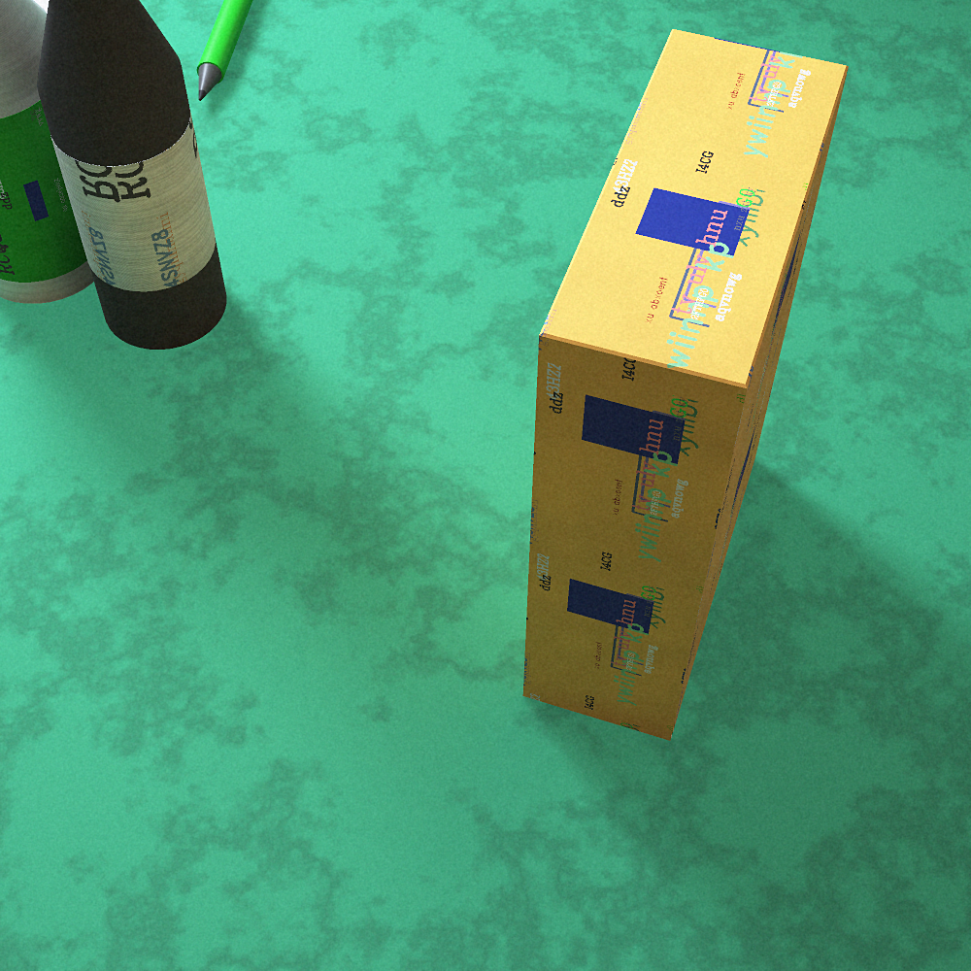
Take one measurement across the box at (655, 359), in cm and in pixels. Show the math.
Physical size ≈ 26.1 cm
Endpoints: (572, 710), (731, 42)
Apparent size = sqrt((731 - 572)^2 + (710 - 42)^2) = 687 px
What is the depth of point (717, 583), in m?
0.64
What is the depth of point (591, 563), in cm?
51.9
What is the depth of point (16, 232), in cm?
70.2
